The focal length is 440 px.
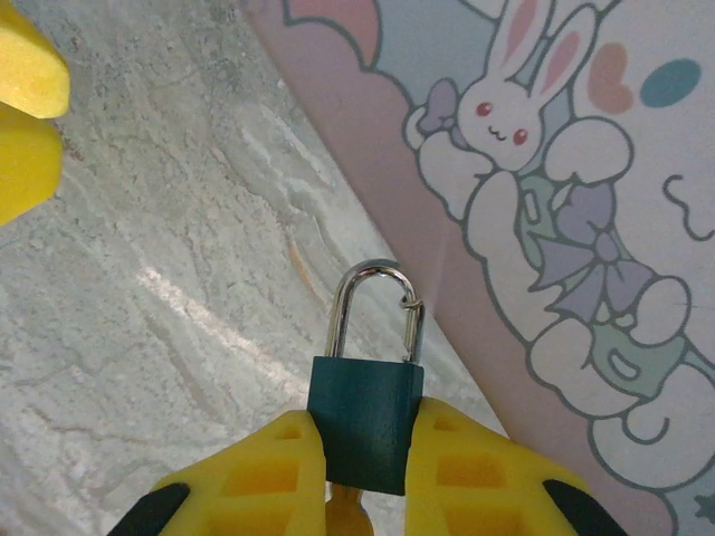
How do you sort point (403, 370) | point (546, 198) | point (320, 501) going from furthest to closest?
point (546, 198) > point (403, 370) > point (320, 501)

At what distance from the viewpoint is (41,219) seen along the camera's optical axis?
151 mm

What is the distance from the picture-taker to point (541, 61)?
129 mm

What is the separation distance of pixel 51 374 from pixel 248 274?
0.284 ft

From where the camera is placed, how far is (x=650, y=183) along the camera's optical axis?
0.433 feet

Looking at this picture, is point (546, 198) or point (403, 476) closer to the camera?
point (403, 476)

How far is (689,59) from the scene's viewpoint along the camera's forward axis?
126 millimetres

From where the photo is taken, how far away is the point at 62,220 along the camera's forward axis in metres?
0.150

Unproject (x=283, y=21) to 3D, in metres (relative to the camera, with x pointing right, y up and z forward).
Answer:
(-0.023, 0.076, 0.133)

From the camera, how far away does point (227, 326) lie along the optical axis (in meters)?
0.152

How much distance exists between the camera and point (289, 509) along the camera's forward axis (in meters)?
0.059

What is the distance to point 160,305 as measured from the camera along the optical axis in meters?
0.153

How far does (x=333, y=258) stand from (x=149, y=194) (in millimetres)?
66

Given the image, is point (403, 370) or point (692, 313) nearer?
point (403, 370)

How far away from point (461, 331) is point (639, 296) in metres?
0.057

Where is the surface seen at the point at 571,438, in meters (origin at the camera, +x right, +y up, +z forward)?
(0.073, -0.058, 0.148)

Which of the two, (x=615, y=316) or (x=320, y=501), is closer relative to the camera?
(x=320, y=501)

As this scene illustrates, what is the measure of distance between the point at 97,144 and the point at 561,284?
16.0cm

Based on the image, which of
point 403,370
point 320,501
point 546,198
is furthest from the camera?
point 546,198

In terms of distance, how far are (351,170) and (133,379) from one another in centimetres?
10.9

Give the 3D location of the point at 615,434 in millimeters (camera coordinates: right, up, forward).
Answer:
(87, -57, 147)

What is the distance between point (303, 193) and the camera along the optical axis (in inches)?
5.58

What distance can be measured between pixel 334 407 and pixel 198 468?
2.9 centimetres
